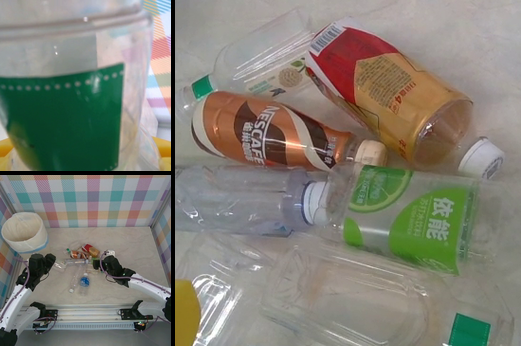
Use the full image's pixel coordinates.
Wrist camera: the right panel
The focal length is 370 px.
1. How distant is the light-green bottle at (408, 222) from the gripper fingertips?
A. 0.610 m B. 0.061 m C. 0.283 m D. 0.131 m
D.
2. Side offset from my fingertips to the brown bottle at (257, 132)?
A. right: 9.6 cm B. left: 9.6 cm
B.
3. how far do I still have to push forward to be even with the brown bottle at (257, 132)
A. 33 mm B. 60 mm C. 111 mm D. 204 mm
D.
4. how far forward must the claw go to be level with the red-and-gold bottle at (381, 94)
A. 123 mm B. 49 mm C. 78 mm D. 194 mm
D.
